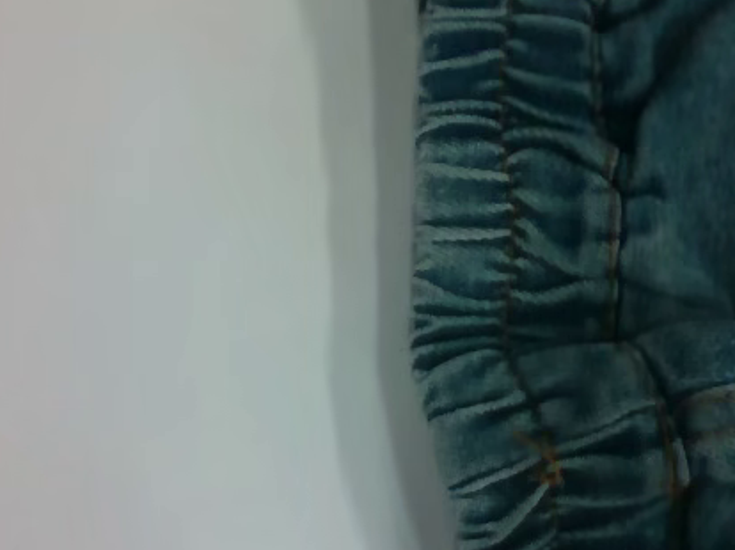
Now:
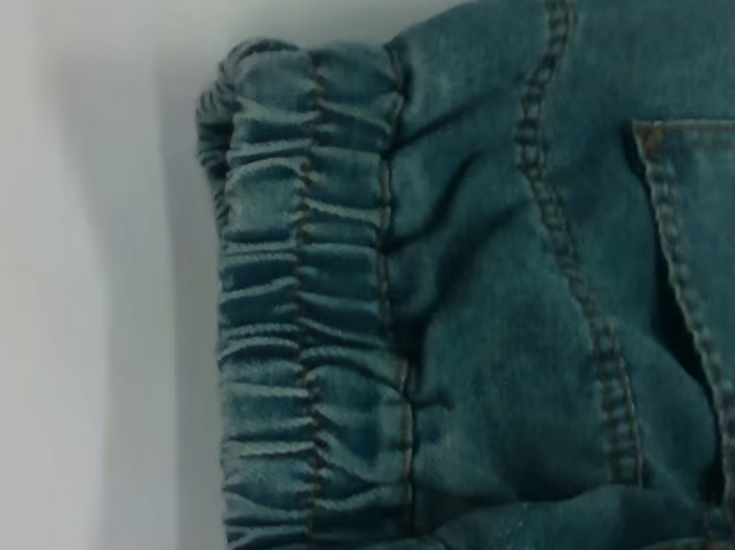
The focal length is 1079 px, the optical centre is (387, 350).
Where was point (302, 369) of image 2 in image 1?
[504, 152]
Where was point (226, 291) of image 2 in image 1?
[429, 62]
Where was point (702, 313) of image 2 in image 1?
out of view
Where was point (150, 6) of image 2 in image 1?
out of view
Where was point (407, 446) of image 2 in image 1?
[614, 237]
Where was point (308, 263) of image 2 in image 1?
[517, 36]
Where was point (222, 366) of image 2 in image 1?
[420, 144]
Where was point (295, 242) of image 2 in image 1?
[505, 10]
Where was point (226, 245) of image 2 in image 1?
[432, 10]
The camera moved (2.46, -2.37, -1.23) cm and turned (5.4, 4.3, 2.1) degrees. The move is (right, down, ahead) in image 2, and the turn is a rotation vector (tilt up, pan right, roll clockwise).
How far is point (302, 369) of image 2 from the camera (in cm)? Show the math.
Same point in image 1: (504, 152)
Lens distortion: small
Without the rotation = (504, 152) rotated by (-5.4, -4.3, -2.1) degrees = (416, 254)
Disparity in y = 254 - 369 = -115 px
Pixels from centre = 254 - 350 = -96 px
Depth = (focal length * move down - pixels from centre * move ahead) / disparity = (1079 * (-2.37) - (-96) * (-1.23)) / (-115) = (-2557.23 - 118.08) / (-115) = -2675.31 / (-115) = 23.3 cm
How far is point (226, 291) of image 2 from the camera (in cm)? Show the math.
Same point in image 1: (429, 62)
Lens distortion: small
Without the rotation = (429, 62) rotated by (-5.4, -4.3, -2.1) degrees = (339, 169)
Disparity in y = 169 - 291 = -122 px
Pixels from centre = 169 - 350 = -181 px
Depth = (focal length * move down - pixels from centre * move ahead) / disparity = (1079 * (-2.37) - (-181) * (-1.23)) / (-122) = (-2557.23 - 222.63) / (-122) = -2779.86 / (-122) = 22.8 cm
